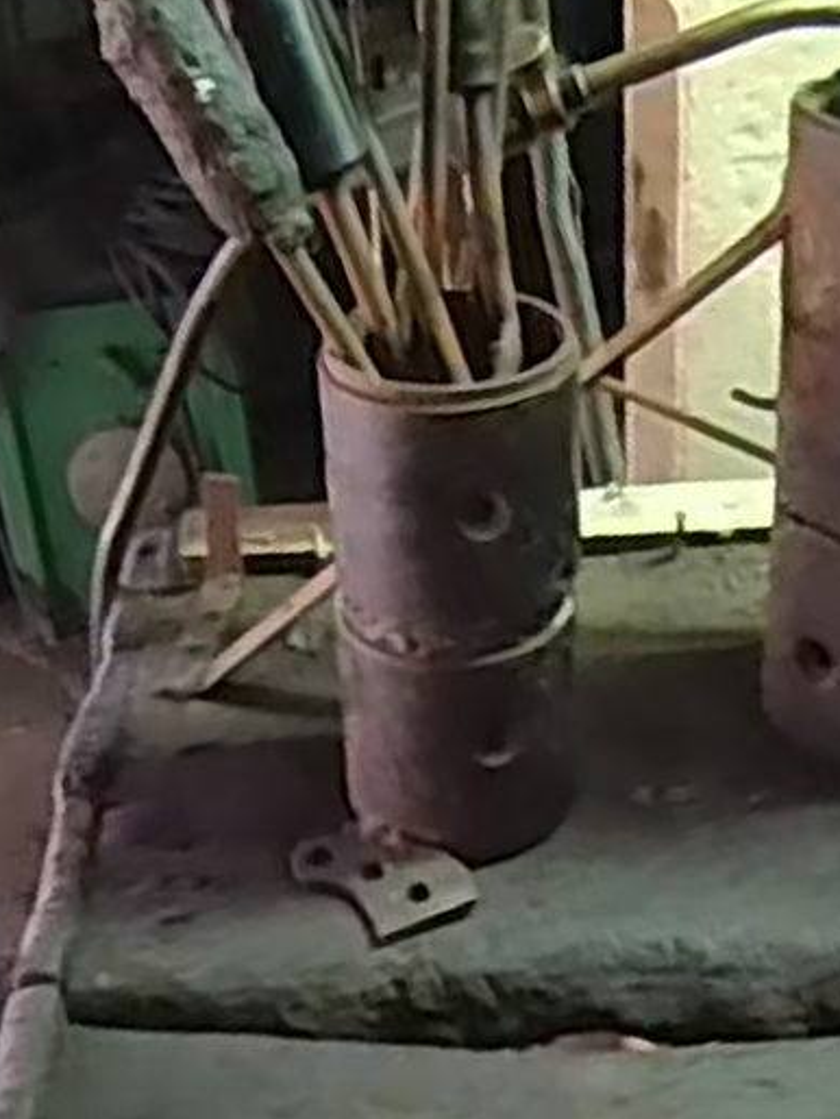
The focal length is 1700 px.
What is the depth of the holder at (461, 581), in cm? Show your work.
Endpoints: (518, 303), (551, 834)
Actual size ≈ 17.6 cm
Size in pixels = √((551 - 518)² + (834 - 303)²) = 532 px
Distance from the camera = focal length × actual size / size in pixels = 1700 × 17.6 / 532 = 56.2 cm
